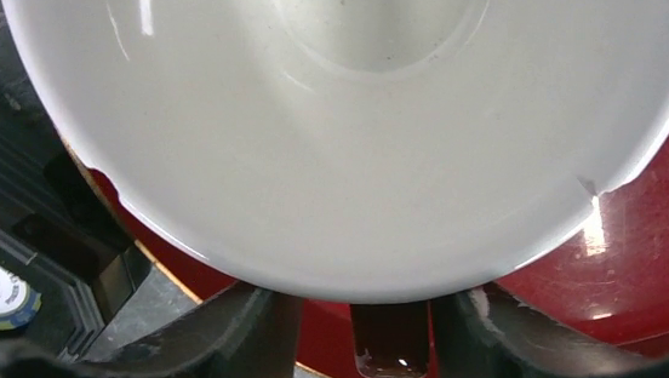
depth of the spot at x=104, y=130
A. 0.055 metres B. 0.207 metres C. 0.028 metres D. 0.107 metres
D.
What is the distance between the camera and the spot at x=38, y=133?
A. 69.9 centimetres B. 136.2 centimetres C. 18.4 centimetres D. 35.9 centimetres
C.
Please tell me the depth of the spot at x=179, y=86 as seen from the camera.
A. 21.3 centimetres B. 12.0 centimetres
B.
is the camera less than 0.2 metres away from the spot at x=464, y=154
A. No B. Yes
B.
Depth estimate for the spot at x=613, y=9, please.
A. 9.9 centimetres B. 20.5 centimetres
A.
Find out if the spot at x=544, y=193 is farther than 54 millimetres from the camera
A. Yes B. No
A.
